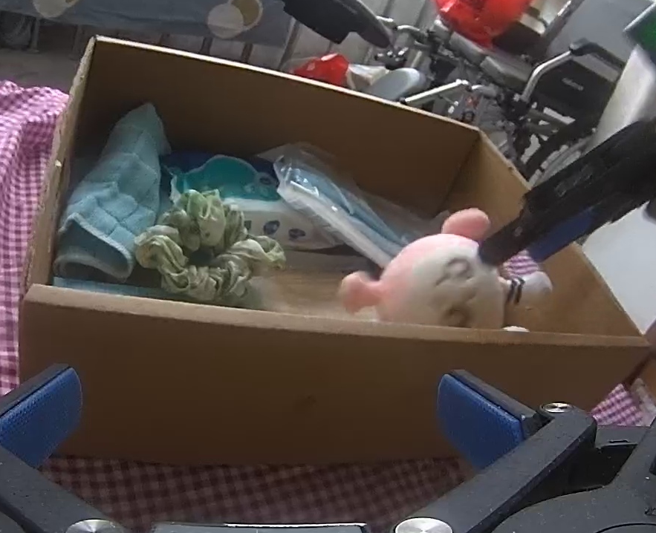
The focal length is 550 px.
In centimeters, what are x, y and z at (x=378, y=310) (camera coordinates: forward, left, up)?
(36.1, -3.3, -2.9)

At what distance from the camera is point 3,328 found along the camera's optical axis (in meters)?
0.268

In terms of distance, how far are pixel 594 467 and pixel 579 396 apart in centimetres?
25.9

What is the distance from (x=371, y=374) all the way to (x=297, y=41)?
1.714m

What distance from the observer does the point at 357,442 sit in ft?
0.918

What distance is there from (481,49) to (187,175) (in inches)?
44.32

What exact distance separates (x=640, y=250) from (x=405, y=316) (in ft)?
3.007

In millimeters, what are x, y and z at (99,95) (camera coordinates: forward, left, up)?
(377, 168, 127)

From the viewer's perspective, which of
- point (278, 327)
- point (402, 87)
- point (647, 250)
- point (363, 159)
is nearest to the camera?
point (278, 327)

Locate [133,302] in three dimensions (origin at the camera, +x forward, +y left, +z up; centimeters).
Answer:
(18.5, 6.7, -1.3)

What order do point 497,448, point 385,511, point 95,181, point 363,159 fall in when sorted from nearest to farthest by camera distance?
point 497,448, point 385,511, point 95,181, point 363,159

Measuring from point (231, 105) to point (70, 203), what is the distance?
15.6cm

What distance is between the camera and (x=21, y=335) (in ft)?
0.579

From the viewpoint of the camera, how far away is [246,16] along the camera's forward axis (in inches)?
63.35

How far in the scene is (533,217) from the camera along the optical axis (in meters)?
0.266

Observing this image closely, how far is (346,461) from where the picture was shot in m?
0.292

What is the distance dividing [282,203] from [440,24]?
1248mm

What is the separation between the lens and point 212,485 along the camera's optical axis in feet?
0.842

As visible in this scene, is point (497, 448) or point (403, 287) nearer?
point (497, 448)

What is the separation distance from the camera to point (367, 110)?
0.456m

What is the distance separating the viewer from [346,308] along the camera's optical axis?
36.8cm

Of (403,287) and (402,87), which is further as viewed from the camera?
(402,87)

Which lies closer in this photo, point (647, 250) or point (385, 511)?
point (385, 511)
